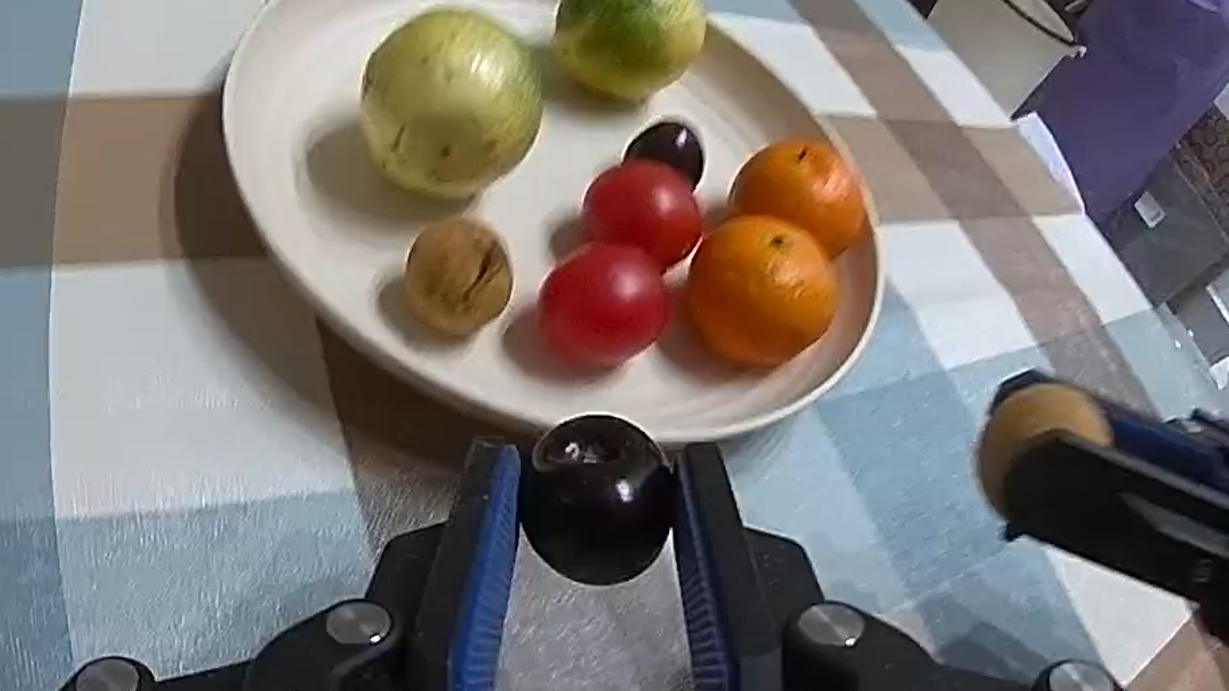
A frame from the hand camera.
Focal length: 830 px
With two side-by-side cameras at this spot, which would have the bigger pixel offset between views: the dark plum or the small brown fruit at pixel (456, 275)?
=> the dark plum
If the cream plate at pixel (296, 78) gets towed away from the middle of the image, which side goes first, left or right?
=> left
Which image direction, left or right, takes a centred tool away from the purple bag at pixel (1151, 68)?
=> left
